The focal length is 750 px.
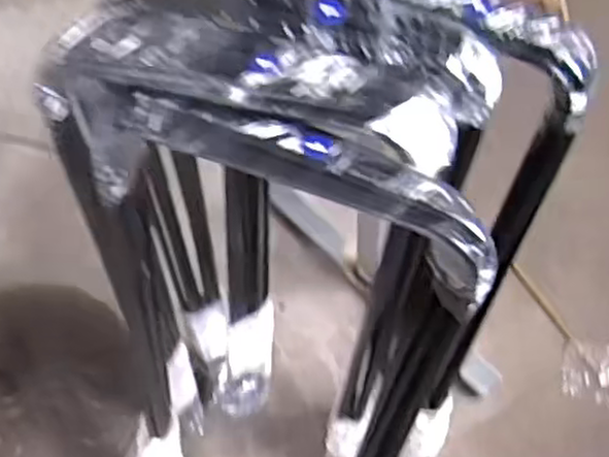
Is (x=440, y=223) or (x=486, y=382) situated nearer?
(x=440, y=223)

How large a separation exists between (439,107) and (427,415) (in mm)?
608

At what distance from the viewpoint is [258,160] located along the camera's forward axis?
22.70 inches

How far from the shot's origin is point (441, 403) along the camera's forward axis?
3.542 feet

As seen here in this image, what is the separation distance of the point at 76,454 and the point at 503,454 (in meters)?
0.72

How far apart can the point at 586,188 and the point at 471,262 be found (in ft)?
3.19

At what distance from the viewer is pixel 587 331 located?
1463 mm

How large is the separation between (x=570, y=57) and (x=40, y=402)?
3.396 ft

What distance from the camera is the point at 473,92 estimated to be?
60.1cm

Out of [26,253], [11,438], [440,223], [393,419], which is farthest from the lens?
[26,253]

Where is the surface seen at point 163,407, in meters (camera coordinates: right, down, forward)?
(-0.194, 0.246, 1.045)

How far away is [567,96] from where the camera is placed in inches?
24.33

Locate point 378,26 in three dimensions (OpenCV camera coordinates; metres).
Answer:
(0.059, -0.161, 0.596)

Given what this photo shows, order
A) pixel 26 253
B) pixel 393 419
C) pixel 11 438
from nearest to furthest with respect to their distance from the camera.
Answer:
pixel 393 419 → pixel 11 438 → pixel 26 253

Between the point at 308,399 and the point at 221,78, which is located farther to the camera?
the point at 308,399

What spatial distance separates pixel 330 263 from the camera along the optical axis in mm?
1418

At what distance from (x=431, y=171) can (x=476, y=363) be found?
779 millimetres

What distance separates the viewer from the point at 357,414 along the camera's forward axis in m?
1.04

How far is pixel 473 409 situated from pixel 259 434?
0.37 metres

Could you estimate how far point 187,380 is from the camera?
121.1cm

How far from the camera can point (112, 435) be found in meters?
1.30

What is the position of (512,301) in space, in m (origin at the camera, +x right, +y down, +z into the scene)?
(0.368, 0.129, 1.337)
